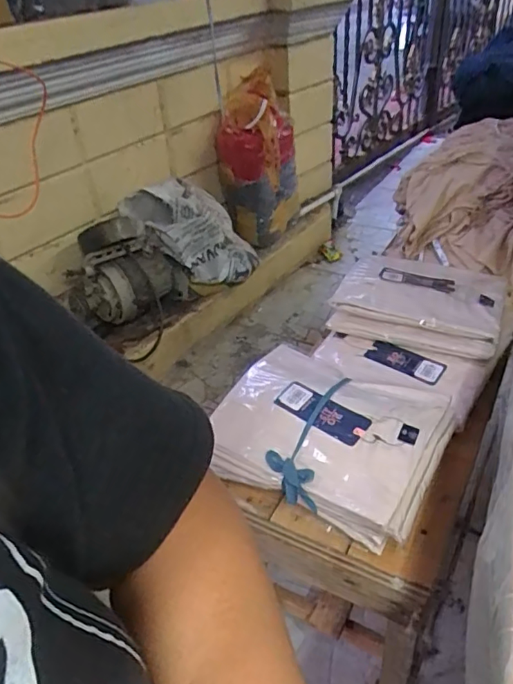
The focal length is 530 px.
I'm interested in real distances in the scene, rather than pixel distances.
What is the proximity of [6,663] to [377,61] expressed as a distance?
8.492 feet

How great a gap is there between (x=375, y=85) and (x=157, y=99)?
1412 millimetres

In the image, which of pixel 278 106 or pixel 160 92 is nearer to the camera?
pixel 160 92

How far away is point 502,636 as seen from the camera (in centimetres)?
32.2

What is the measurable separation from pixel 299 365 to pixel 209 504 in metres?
0.464

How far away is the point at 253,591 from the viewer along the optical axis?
10.13 inches

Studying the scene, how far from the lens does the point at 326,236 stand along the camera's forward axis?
2.036 metres

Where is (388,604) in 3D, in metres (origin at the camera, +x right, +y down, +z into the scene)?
(0.146, 0.290, 0.583)

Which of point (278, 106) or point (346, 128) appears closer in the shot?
point (278, 106)

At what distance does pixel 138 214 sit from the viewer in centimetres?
144.4

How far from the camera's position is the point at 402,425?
0.619m

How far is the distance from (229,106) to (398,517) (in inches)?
57.48

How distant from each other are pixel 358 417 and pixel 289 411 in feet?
0.279

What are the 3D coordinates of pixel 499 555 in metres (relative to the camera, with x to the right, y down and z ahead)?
(0.172, 0.152, 0.373)

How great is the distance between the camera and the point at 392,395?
2.234 ft

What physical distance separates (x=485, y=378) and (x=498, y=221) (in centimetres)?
32.8

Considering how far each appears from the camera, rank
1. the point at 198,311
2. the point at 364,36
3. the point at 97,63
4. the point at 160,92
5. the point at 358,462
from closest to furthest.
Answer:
the point at 358,462 → the point at 97,63 → the point at 160,92 → the point at 198,311 → the point at 364,36

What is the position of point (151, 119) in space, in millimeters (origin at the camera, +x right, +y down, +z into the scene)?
(-291, -616, 1457)

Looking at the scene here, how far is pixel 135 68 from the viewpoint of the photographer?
4.307ft

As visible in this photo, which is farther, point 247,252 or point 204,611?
point 247,252

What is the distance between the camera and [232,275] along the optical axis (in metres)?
1.611

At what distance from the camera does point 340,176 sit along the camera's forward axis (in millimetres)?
2567

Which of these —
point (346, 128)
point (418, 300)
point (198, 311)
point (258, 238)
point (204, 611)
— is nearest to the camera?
point (204, 611)
